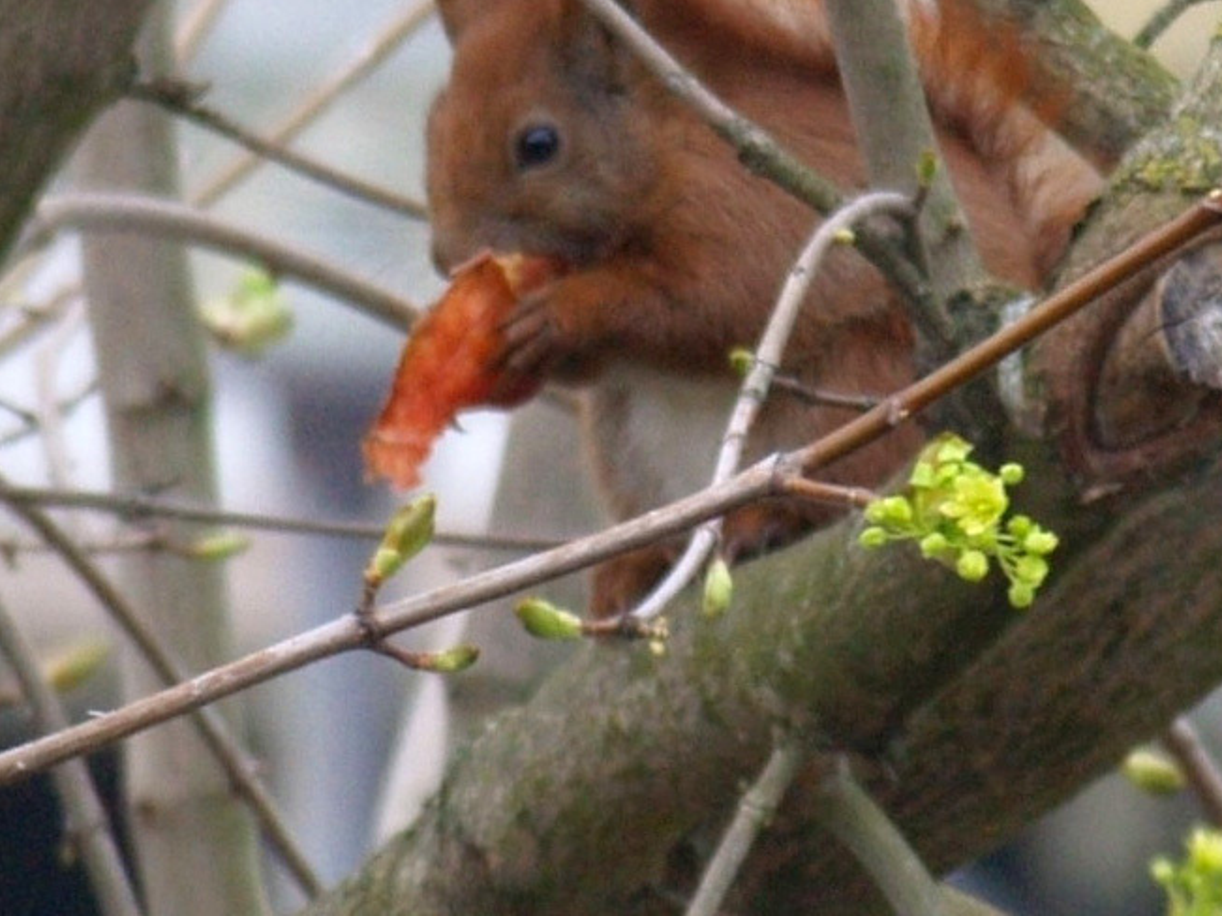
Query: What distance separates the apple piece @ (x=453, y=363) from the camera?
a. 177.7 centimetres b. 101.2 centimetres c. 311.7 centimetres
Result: b
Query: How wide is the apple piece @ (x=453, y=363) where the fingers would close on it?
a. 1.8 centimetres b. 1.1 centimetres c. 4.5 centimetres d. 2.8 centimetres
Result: d
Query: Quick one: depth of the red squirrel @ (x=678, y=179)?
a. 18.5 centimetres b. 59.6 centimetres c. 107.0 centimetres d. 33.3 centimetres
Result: c
